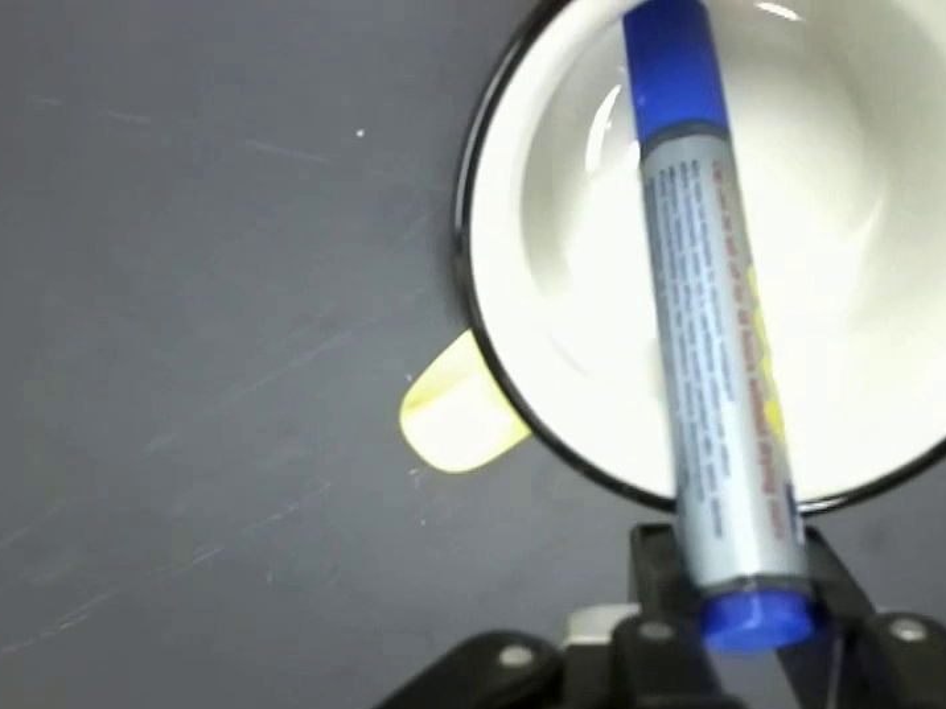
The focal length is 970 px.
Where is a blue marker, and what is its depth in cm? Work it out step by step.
Location: (737, 510)
Edges: (659, 333), (760, 315)
Apparent size = √((760 - 659)² + (333 - 315)²) = 103 px
Actual size ≈ 1.7 cm
Distance from the camera = focal length · actual size / apparent size = 970 · 1.7 / 103 = 16.0 cm
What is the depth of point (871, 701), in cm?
12.3
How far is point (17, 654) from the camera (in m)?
0.301
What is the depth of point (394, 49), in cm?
21.7
